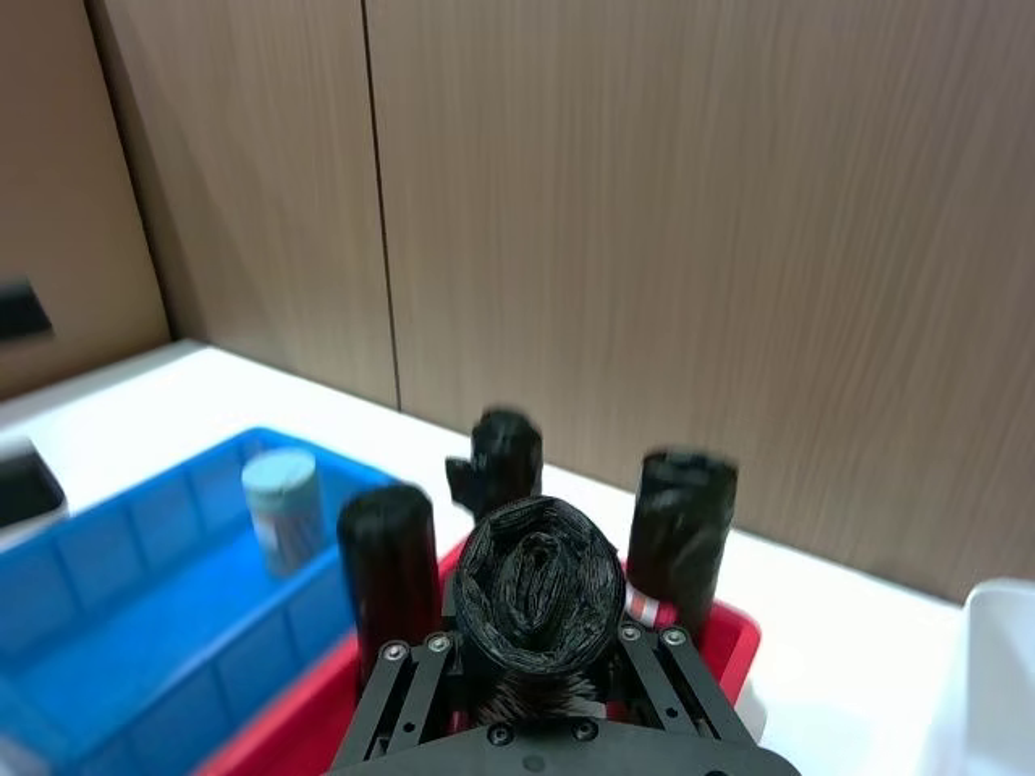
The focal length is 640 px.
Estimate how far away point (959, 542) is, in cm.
42.8
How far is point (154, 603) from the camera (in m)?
0.438
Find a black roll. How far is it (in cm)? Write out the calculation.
Location: (385, 529)
Edge pixels: (349, 589), (437, 574)
Apparent size = sqrt((437 - 349)**2 + (589 - 574)**2) = 89 px
True size ~ 3.8 cm
Depth = focal length * true size / apparent size = 640 * 3.8 / 89 = 27.3 cm
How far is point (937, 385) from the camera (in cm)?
39.8
